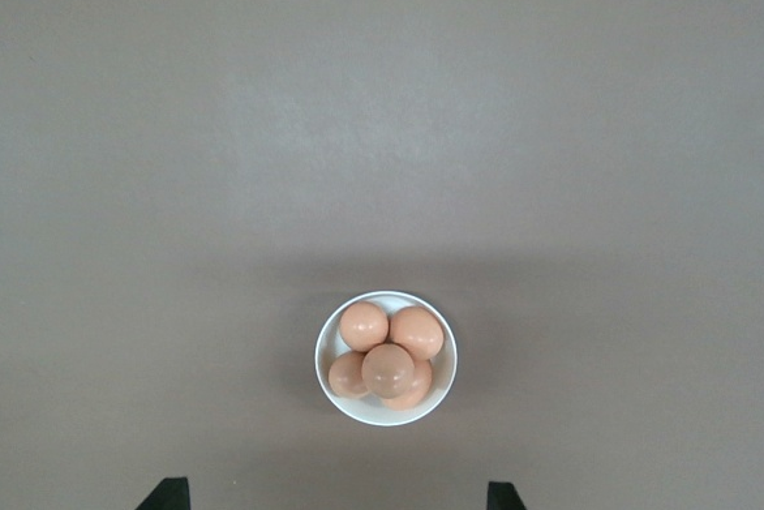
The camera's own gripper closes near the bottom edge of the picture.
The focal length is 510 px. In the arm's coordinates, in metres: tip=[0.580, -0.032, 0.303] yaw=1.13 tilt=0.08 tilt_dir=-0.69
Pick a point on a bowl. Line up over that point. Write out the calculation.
Bowl: at (320, 364)
Going straight down, the gripper lands at: (365, 321)
Error right in the image: about -0.039 m
Error up in the image: about -0.038 m
Image right, in the arm's axes = (cos(yaw), sin(yaw)) = (cos(1.13), sin(1.13)) = (0.427, 0.904)
Image up, in the arm's axes = (-sin(yaw), cos(yaw)) = (-0.904, 0.427)
Move = error right * image right + error up * image up = -0.039 * (0.427, 0.904) + (-0.038) * (-0.904, 0.427) = (0.018, -0.051) m
Target = tip + move = (0.580, -0.032) + (0.018, -0.051) = (0.598, -0.083) m
Length of the move = sqrt(0.018^2 + (-0.051)^2) = 0.054 m
Lined up before the move (within 0.02 m)? 0.054 >= 0.02, so no
